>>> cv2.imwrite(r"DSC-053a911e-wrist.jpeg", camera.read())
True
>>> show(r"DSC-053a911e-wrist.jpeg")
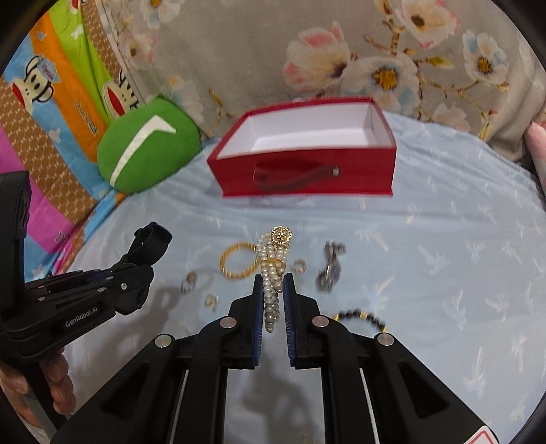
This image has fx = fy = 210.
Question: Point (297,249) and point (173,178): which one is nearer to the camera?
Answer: point (297,249)

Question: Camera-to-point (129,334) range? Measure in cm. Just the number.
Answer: 24.4

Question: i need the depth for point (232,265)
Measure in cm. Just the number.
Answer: 30.4

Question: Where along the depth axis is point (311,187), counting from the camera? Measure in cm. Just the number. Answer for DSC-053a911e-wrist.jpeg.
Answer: 35.7

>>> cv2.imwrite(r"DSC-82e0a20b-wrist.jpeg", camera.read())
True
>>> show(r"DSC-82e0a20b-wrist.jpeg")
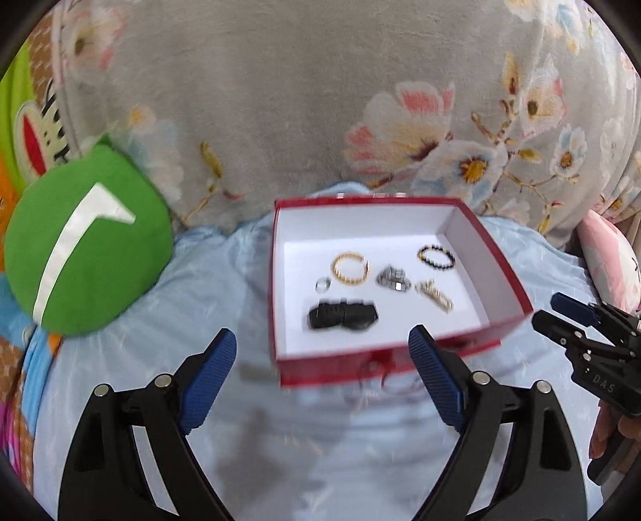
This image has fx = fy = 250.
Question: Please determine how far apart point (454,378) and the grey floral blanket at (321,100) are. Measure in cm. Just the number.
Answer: 35.4

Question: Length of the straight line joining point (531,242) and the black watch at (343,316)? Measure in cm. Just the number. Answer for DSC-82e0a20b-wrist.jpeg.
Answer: 52.4

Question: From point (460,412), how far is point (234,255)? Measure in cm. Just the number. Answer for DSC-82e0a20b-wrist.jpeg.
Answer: 37.9

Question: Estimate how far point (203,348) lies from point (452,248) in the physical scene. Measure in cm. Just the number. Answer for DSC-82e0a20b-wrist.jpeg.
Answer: 45.3

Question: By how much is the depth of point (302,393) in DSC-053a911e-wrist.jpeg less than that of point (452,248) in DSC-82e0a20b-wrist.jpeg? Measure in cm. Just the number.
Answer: 25.9

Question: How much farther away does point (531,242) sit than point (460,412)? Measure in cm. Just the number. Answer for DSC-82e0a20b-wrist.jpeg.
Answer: 38.5

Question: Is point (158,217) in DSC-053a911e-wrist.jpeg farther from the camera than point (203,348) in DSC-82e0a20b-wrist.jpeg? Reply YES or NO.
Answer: YES

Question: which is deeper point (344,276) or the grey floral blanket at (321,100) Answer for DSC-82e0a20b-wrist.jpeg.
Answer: point (344,276)

